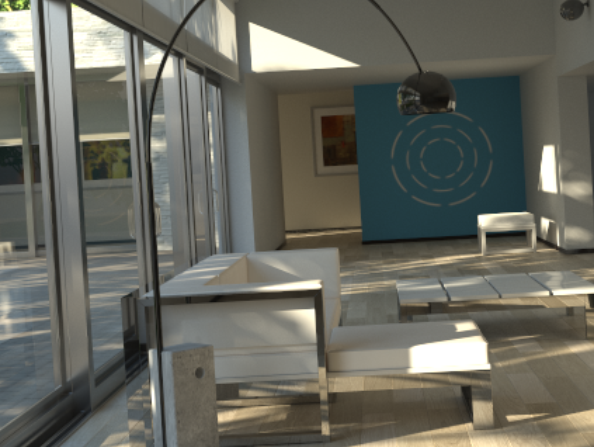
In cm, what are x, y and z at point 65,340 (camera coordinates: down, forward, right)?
(57, 617, -113)

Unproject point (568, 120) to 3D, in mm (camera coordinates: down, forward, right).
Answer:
(-1131, 13523, 2970)

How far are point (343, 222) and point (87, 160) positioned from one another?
47.8 feet

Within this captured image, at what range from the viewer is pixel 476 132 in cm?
1700

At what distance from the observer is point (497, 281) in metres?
8.26

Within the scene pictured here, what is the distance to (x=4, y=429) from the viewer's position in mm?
5195

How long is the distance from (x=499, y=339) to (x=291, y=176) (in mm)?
13427

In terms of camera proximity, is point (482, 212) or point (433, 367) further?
point (482, 212)

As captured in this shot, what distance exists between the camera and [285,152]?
2101 cm

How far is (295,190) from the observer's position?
2104cm

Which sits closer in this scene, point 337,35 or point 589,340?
point 589,340

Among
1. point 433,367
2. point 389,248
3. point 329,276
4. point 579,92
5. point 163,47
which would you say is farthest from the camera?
point 389,248

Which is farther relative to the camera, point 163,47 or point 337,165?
point 337,165

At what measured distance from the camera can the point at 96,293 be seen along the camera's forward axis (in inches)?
260

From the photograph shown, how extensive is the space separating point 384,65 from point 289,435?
8.94 metres

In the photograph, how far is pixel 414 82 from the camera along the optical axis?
5.76m

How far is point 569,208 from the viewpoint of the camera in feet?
44.5

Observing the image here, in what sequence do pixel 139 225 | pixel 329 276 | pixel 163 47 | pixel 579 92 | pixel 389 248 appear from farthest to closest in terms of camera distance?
pixel 389 248 → pixel 579 92 → pixel 163 47 → pixel 139 225 → pixel 329 276

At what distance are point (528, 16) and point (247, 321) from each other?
29.7 feet

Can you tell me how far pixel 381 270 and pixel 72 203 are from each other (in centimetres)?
722

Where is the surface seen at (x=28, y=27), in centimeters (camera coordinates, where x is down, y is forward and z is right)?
(-92, 589, -126)

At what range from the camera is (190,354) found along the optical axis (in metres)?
4.85

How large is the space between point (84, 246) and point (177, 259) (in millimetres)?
3082
